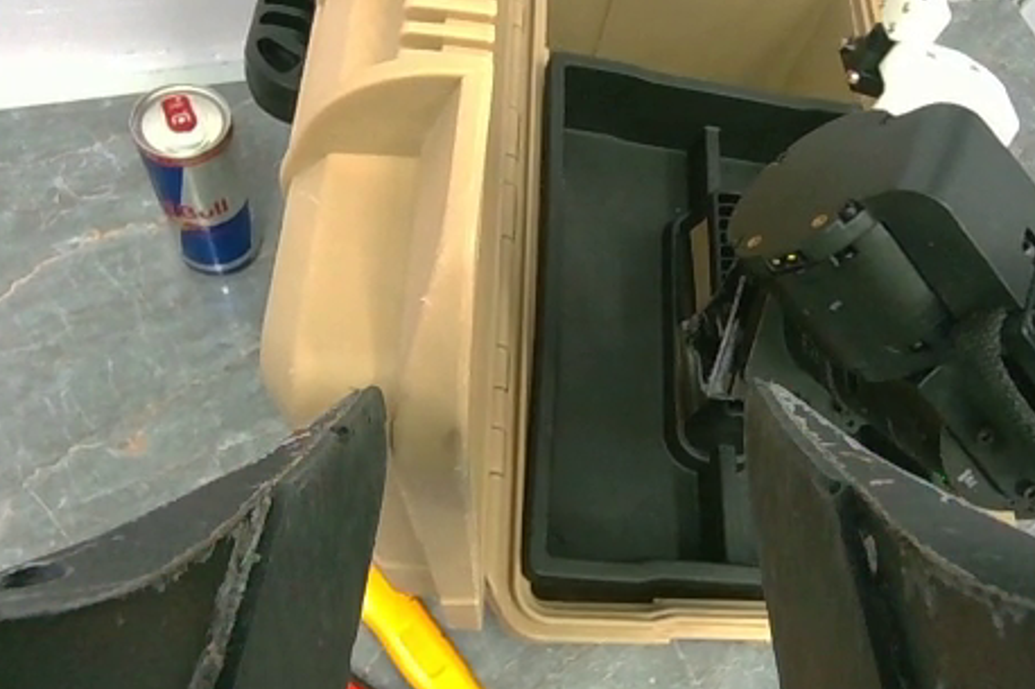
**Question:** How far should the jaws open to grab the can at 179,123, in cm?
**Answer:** ~4.6 cm

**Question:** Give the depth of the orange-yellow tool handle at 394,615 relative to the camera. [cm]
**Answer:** ~48.7 cm

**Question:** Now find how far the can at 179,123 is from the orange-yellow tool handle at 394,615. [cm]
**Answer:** ~29.4 cm

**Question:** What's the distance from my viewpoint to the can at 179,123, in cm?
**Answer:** ~47.9 cm

